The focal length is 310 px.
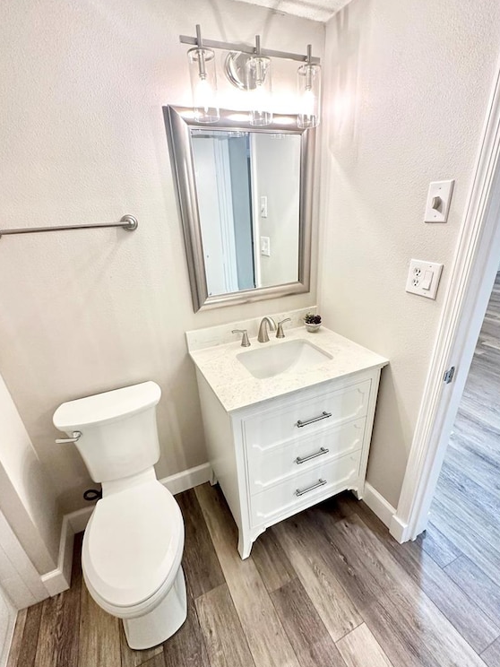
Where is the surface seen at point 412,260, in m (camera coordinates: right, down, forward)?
(0.58, -0.26, 1.13)

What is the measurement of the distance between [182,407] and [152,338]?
41 cm

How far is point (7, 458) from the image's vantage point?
42.6 inches

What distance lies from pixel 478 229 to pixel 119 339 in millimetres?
1346

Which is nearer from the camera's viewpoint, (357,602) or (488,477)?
(357,602)

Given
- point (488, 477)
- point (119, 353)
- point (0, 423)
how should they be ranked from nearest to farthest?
point (0, 423) → point (119, 353) → point (488, 477)

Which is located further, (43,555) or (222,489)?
(222,489)

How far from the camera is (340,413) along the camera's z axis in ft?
4.39

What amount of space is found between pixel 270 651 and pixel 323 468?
67 centimetres

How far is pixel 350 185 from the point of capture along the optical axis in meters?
1.36

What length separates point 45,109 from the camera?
106cm

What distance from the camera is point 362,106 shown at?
123cm

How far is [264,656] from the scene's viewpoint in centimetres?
107

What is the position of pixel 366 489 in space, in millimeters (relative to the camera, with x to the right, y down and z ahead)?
(602, 813, 1594)

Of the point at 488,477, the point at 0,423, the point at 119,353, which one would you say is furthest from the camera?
the point at 488,477

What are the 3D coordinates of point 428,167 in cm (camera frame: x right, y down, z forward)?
(58, -53, 103)

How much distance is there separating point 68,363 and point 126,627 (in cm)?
100

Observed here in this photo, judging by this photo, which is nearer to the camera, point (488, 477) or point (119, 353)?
point (119, 353)

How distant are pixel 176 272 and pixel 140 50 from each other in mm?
753

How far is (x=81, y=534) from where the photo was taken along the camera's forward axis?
1.53 m

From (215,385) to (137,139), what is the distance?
96 cm

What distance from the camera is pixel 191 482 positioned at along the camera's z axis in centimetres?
175

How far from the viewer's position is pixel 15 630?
1.18m
